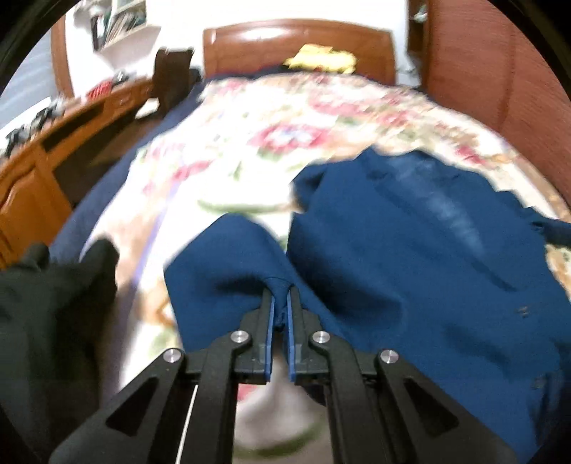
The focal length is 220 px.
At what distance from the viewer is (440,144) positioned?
1.541 feet

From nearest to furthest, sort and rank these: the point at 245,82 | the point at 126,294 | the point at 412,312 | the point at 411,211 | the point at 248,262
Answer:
the point at 248,262 < the point at 412,312 < the point at 126,294 < the point at 411,211 < the point at 245,82

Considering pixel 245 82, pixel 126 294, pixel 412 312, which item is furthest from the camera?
pixel 245 82

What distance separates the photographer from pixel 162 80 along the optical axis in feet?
2.253

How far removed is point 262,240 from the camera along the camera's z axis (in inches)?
6.48

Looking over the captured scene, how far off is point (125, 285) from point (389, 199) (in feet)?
1.194

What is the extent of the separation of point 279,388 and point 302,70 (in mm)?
1513

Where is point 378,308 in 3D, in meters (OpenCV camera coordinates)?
(0.077, 0.058, 0.160)

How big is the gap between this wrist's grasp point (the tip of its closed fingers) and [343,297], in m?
0.065

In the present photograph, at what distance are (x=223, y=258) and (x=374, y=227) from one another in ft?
0.556

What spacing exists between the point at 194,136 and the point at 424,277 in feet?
1.988

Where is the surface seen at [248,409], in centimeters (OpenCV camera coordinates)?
(-2.8, 13.6, 13.2)

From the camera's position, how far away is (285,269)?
140 mm

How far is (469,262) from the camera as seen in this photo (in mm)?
201

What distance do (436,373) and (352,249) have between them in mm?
146

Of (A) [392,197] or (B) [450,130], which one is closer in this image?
(A) [392,197]

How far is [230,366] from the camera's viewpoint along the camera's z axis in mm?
61

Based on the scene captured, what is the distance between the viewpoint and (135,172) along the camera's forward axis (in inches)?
15.81

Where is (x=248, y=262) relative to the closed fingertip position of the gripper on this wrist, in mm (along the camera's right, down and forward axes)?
(-24, -18, 15)

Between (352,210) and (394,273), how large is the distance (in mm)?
93

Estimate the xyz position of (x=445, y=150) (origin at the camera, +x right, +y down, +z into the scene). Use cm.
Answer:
(44.1, -23.6, 44.3)

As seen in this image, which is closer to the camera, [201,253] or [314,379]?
[314,379]

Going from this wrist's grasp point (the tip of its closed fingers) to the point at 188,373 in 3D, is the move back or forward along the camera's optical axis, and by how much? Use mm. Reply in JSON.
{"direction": "back", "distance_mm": 70}

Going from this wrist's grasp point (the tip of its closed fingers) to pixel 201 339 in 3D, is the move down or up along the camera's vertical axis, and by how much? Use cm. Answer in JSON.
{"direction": "down", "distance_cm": 4.0}

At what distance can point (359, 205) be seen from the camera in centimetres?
26.1

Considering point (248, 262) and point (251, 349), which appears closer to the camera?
point (251, 349)

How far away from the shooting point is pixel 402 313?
0.510 ft
